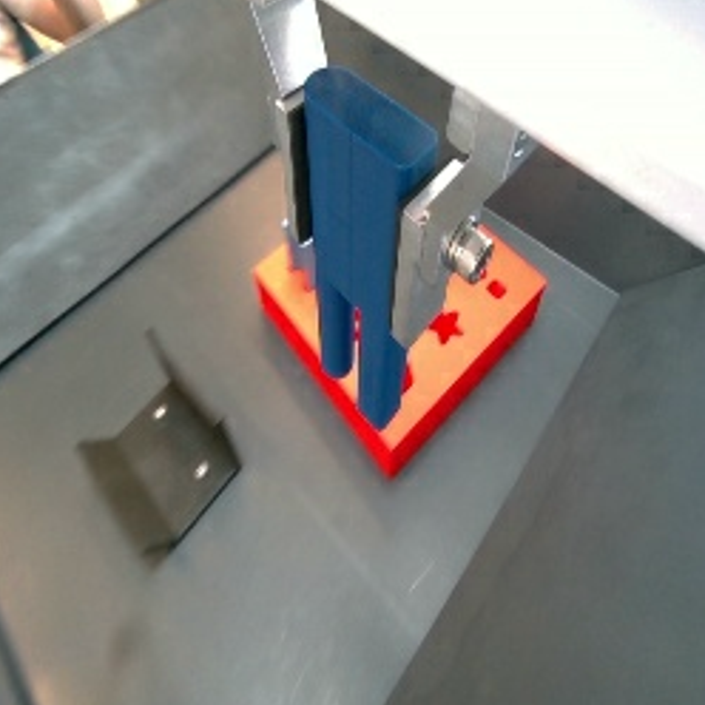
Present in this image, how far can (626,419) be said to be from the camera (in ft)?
1.27

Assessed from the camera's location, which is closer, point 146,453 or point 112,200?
point 146,453

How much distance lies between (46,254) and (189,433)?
0.881ft

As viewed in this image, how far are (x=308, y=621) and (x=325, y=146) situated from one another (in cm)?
33.7

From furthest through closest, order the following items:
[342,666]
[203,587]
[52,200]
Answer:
1. [52,200]
2. [203,587]
3. [342,666]

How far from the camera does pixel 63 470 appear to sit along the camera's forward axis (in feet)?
1.48

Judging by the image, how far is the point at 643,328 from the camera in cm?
45.7

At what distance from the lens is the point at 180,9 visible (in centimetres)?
62.4

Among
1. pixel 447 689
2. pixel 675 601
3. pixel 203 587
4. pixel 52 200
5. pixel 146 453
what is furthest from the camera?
pixel 52 200

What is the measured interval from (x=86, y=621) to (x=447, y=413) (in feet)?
1.20

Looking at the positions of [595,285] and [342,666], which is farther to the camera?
[595,285]

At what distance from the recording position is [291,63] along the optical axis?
124 millimetres

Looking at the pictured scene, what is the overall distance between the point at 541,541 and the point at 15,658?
0.45 meters

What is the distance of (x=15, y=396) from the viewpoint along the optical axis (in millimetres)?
493

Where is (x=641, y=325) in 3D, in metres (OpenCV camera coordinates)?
(0.298, -0.021, 0.462)

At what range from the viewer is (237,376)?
1.629ft

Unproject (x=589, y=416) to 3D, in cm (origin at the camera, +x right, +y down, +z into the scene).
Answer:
(22.3, 4.5, 42.0)

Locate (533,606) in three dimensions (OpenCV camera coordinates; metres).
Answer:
(0.130, 0.137, 0.320)

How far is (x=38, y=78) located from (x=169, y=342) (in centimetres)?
30.4

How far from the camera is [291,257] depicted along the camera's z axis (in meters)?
0.49

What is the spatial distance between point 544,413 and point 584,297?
0.465 feet

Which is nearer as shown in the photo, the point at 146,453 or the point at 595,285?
the point at 146,453

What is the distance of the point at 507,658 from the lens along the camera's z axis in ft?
1.00
